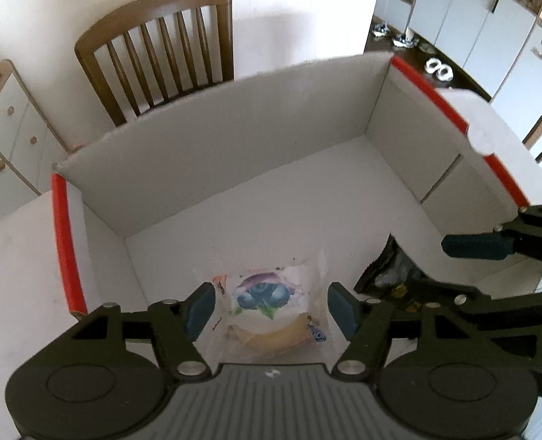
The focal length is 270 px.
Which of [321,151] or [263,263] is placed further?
[321,151]

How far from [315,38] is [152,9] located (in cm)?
63.2

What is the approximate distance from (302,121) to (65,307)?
0.910ft

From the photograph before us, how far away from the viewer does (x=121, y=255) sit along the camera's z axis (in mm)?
196

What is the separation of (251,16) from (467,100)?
0.719 metres

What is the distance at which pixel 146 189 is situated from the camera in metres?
0.190

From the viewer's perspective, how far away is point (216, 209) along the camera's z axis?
24.0 centimetres

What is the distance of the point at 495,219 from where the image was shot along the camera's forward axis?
163 millimetres

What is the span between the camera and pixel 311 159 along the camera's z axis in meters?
0.266

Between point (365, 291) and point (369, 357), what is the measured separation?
0.138 m

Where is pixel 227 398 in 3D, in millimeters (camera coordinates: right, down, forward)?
(-9, 38, 49)

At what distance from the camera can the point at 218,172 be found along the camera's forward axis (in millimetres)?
220

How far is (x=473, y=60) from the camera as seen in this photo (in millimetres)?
1348

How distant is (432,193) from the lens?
0.225 metres

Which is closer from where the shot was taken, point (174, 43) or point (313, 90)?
point (313, 90)

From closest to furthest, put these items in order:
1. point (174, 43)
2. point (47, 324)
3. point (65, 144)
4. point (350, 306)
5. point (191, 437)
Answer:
point (191, 437), point (350, 306), point (47, 324), point (174, 43), point (65, 144)

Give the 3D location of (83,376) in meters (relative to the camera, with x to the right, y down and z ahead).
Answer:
(-0.046, 0.038, 0.046)

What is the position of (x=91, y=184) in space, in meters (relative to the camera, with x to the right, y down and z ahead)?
(-0.121, -0.024, 0.154)

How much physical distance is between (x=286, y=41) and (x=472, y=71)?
1652mm

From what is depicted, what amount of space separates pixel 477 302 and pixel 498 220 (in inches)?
4.08

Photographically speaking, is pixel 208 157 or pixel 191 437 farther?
pixel 208 157

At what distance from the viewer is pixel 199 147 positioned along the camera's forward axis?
0.186 m

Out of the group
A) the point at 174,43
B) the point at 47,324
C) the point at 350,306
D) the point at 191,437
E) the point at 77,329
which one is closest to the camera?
the point at 191,437
